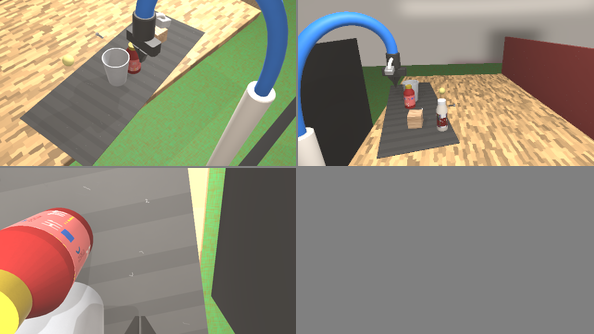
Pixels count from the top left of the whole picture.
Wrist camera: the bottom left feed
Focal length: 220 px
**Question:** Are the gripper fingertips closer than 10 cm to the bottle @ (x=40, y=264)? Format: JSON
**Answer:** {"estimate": true}

